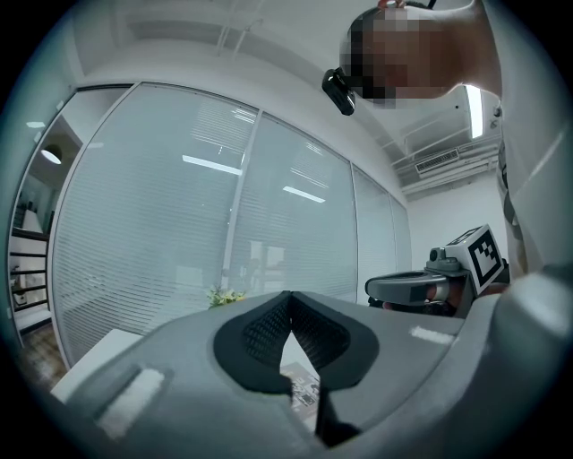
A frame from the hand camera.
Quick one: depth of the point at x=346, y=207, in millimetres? 1175 mm
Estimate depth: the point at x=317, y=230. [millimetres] 956 mm
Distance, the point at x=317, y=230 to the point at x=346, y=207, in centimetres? 44.3 cm
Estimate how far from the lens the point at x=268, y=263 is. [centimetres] 74.1 cm
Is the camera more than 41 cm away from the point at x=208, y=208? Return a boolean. True
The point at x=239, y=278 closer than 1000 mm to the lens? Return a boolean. True
